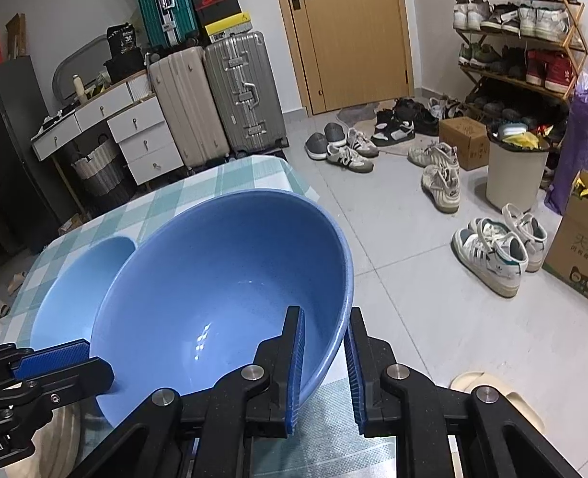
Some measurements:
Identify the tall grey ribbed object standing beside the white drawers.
It is a hard-shell suitcase.

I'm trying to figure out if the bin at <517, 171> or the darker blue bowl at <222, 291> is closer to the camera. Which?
darker blue bowl

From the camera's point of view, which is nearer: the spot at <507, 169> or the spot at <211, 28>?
spot at <507, 169>

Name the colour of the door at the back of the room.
Light brown

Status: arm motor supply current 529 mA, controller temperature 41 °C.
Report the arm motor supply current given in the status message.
529 mA

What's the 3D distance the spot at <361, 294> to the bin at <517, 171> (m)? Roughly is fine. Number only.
0.75

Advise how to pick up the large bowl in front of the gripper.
Grip it gently by the rim.

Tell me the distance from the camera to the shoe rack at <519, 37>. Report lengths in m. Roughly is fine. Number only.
0.75

